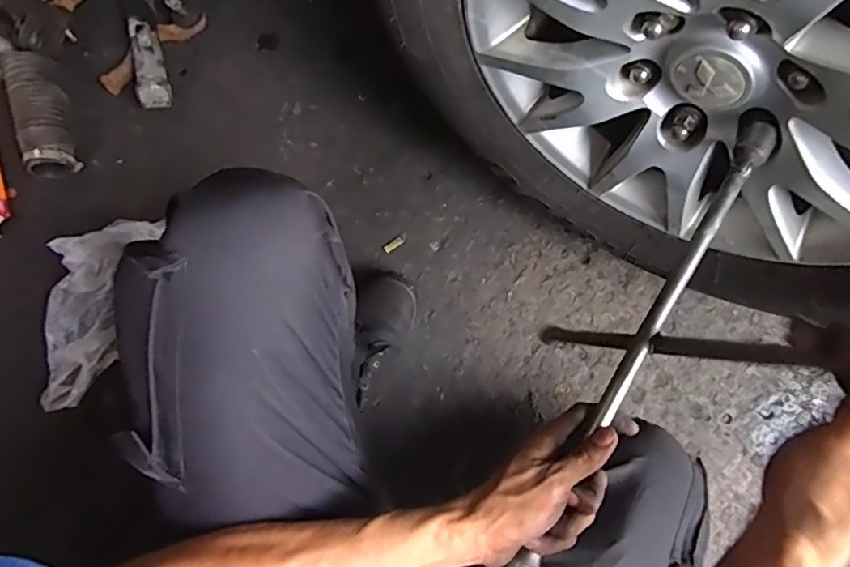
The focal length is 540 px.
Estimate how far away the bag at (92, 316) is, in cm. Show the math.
Opposite edges: (85, 233), (77, 405)
Physical size ≈ 23.8 cm
Size in the image = √((85 − 77)² + (405 − 233)²) = 172 px
Depth = focal length × physical size ÷ size in the image = 540 × 23.8 ÷ 172 = 74.7 cm
